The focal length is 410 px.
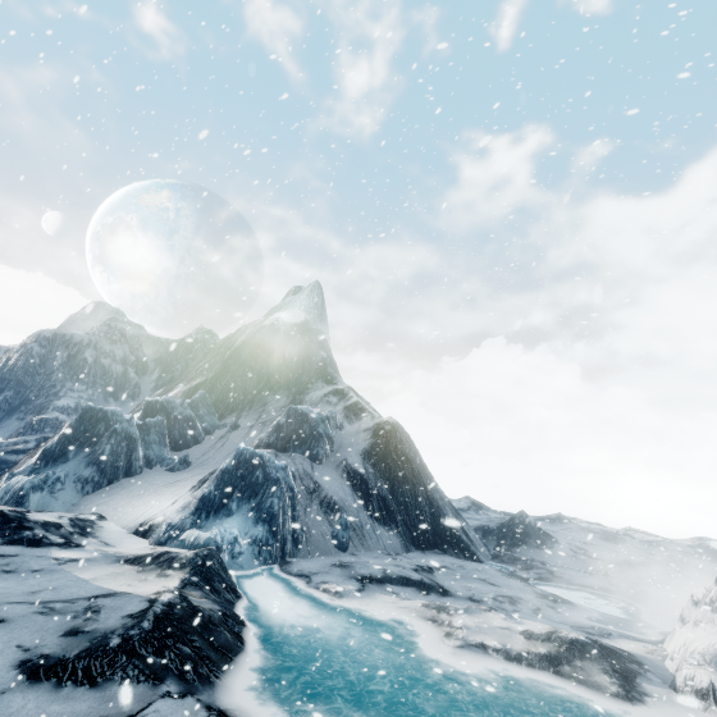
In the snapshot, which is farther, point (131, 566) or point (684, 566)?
point (684, 566)

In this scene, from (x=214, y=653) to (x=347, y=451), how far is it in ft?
82.0

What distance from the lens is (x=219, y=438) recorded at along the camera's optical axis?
39.4m

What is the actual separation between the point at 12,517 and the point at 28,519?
0.85 meters

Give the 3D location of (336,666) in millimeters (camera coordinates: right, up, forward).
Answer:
(-674, -8988, 11666)

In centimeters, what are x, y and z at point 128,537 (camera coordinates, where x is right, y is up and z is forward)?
(-1252, -979, 2147)

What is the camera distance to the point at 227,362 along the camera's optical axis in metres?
49.5

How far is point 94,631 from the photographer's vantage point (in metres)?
9.41

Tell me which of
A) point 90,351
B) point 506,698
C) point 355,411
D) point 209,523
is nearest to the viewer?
point 506,698

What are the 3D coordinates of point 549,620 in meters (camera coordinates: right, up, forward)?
(8.46, -11.72, 18.35)

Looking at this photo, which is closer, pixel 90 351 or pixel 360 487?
pixel 360 487

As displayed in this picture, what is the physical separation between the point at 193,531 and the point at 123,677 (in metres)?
12.2

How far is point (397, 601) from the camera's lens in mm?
17821

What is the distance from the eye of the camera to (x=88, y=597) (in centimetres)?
1183

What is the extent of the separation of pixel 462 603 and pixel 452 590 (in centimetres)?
145

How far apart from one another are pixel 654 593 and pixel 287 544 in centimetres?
2356

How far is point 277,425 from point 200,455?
27.2ft

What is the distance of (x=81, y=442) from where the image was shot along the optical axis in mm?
29769

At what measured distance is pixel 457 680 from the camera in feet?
38.4

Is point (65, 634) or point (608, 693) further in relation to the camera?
point (608, 693)

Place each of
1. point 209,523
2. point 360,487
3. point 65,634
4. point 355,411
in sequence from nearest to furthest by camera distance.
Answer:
point 65,634
point 209,523
point 360,487
point 355,411

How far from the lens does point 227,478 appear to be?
2483 centimetres

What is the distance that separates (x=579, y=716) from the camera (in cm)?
1091
